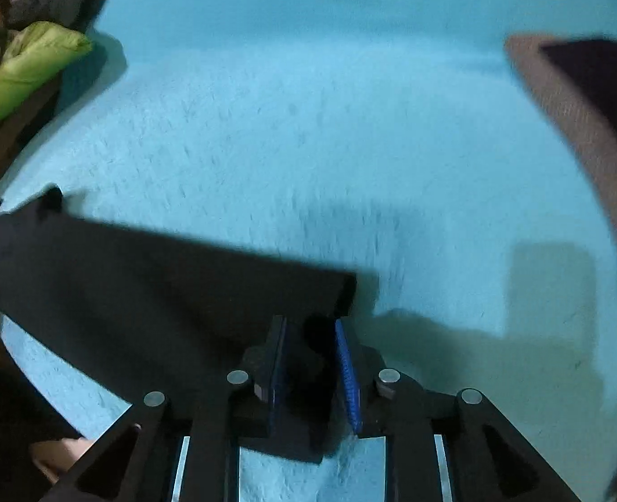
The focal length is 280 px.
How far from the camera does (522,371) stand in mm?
126

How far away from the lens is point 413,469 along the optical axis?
0.143 feet

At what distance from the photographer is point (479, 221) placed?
0.179m

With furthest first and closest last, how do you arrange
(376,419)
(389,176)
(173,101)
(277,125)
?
(173,101) → (277,125) → (389,176) → (376,419)

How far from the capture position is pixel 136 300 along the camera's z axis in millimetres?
157

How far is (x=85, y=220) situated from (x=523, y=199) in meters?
0.399

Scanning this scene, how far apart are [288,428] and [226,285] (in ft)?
0.288

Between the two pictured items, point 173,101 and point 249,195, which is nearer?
point 249,195

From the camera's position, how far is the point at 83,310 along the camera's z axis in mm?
155

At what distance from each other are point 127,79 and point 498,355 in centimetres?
73.7

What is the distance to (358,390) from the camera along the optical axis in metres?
0.074

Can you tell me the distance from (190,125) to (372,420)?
316 millimetres

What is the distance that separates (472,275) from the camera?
0.161 metres

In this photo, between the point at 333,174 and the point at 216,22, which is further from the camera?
the point at 216,22

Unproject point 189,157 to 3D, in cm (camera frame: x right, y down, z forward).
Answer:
(-11.5, -9.0, 24.1)

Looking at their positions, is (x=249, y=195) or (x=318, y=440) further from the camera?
(x=249, y=195)

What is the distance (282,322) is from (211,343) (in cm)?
5.8

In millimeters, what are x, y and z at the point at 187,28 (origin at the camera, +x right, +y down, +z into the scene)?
(-247, -454, 389)

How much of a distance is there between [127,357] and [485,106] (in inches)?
16.86

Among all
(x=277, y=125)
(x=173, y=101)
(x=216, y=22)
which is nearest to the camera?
(x=277, y=125)

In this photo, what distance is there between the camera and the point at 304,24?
14.54 inches

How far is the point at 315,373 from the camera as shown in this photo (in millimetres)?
129

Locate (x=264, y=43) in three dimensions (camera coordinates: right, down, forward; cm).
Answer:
(-7.9, -37.1, 39.1)
